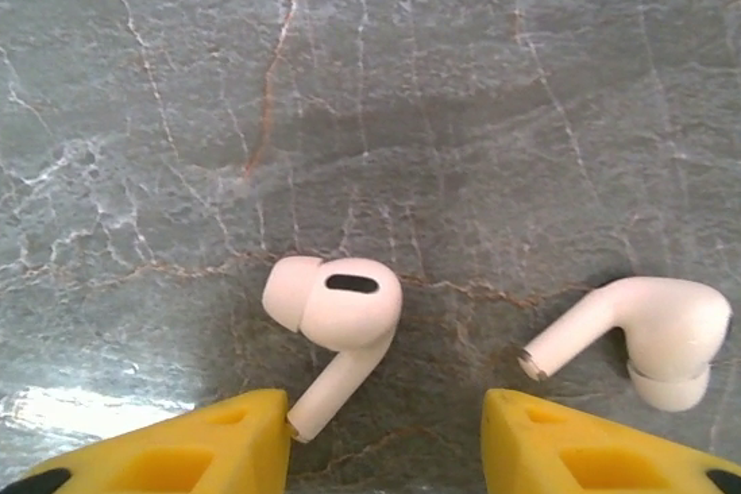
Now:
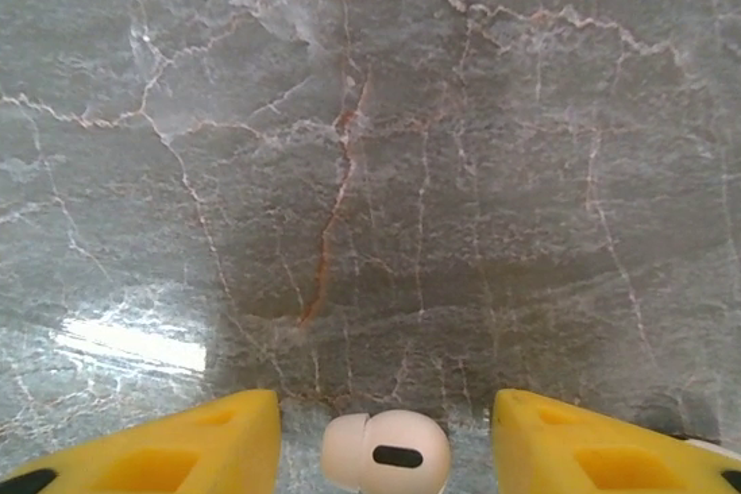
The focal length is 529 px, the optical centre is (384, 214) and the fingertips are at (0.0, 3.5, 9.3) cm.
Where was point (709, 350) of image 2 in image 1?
[648, 185]
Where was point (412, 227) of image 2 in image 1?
[353, 65]
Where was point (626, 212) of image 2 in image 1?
[555, 44]
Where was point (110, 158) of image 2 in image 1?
[55, 4]
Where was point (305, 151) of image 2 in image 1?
out of view
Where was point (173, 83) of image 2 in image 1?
out of view
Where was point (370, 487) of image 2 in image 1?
[316, 322]
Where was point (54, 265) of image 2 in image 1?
out of view
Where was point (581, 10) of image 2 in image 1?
out of view
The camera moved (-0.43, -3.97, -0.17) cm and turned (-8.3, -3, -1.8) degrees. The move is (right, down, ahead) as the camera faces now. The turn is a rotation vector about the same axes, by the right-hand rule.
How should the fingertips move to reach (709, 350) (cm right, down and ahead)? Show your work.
In image 1: (648, 185)
Lens distortion: small
With the camera's turn undone = (648, 185) rotated by (8.3, 3, 1.8) degrees = (691, 114)
Parallax in y = 114 - 350 = -236 px
Pixels from centre = 114 - 214 = -100 px
Depth = (focal length * move down - pixels from centre * move ahead) / parallax = (529 * (-3.97) - (-100) * (-0.17)) / (-236) = (-2100.13 - 17) / (-236) = -2117.13 / (-236) = 9.0 cm
Right of the camera = (x - centre x) * depth / focal length = (709 - 384) * 9.0 / 529 = 5.5 cm
Down from the camera = (y - centre y) * depth / focal length = (350 - 214) * 9.0 / 529 = 2.3 cm
Offset = (right, down, depth) - fingertips = (5.5, 2.3, 9.0) - (0.0, 3.5, 9.3) = (5.5, -1.2, -0.3) cm
If I closed now, would that point be between the fingertips? no
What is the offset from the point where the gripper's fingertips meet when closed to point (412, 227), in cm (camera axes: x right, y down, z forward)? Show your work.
In image 1: (353, 65)
Lens distortion: small
With the camera's turn undone = (353, 65) rotated by (8.3, 3, 1.8) degrees = (386, -22)
Parallax in y = -22 - 227 = -249 px
Pixels from centre = -22 - 214 = -236 px
Depth = (focal length * move down - pixels from centre * move ahead) / parallax = (529 * (-3.97) - (-236) * (-0.17)) / (-249) = (-2100.13 - 40.12) / (-249) = -2140.25 / (-249) = 8.6 cm
Right of the camera = (x - centre x) * depth / focal length = (412 - 384) * 8.6 / 529 = 0.5 cm
Down from the camera = (y - centre y) * depth / focal length = (227 - 214) * 8.6 / 529 = 0.2 cm
Offset = (right, down, depth) - fingertips = (0.5, 0.2, 8.6) - (0.0, 3.5, 9.3) = (0.5, -3.3, -0.7) cm
If I closed now, would that point be between the fingertips? no
